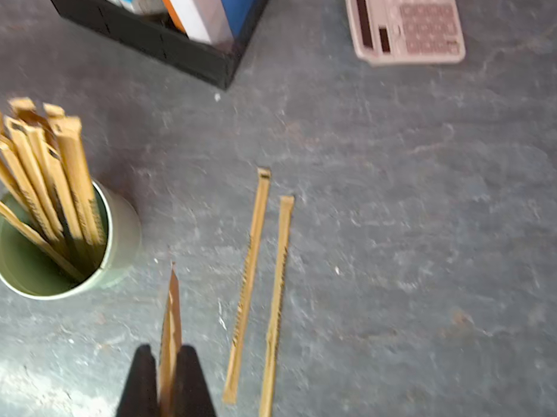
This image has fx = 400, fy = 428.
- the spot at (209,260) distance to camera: 473 millimeters.
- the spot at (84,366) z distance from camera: 436 millimeters.
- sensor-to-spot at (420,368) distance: 503 millimeters.
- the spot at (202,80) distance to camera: 485 millimeters.
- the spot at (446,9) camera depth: 538 millimeters.
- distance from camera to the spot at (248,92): 502 millimeters.
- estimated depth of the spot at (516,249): 536 millimeters.
